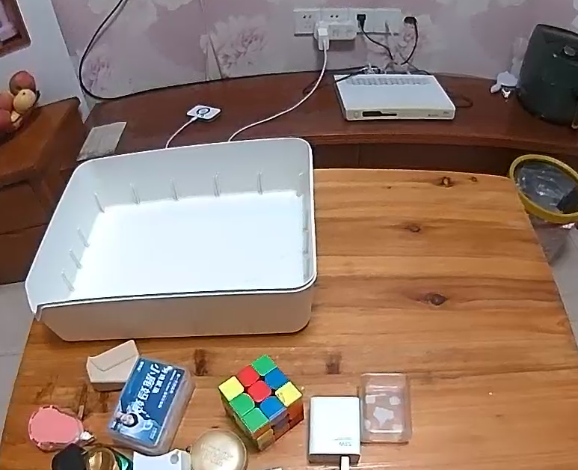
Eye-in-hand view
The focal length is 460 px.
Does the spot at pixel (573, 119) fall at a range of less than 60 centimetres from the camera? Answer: nope
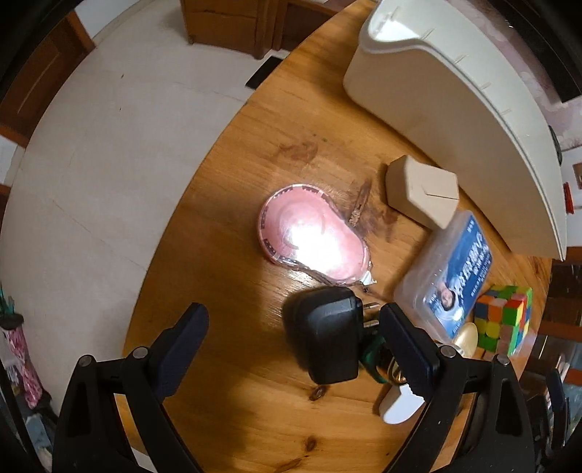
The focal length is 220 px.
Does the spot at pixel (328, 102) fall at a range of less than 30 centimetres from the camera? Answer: yep
